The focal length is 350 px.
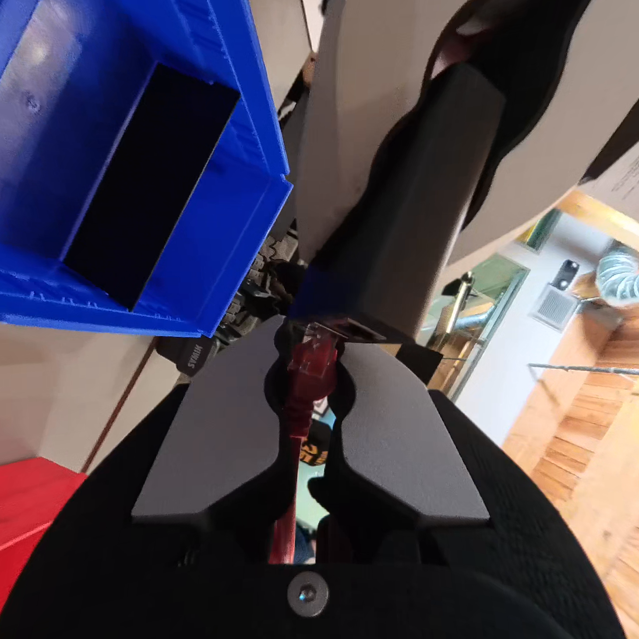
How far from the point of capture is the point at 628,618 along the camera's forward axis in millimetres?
2145

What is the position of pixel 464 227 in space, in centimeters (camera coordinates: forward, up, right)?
(9.1, 2.2, 3.6)

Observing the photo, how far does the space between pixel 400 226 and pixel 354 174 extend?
1.9 cm

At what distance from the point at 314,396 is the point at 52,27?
27.9cm

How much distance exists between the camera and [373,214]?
0.082 meters

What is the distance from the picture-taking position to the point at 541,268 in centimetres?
394.0

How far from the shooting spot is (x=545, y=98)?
0.084 m

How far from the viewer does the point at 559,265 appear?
391.9 centimetres

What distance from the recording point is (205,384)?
9.4cm

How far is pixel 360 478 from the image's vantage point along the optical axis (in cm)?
6.8

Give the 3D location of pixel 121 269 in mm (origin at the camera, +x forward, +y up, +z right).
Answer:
(293, 40, -165)

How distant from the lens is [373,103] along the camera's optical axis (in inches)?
3.17

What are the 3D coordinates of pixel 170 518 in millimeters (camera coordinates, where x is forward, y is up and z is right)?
(60, -36, -27)

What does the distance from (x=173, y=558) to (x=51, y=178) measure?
0.303 m

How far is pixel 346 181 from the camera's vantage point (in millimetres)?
84

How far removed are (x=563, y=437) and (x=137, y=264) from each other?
4.363 meters
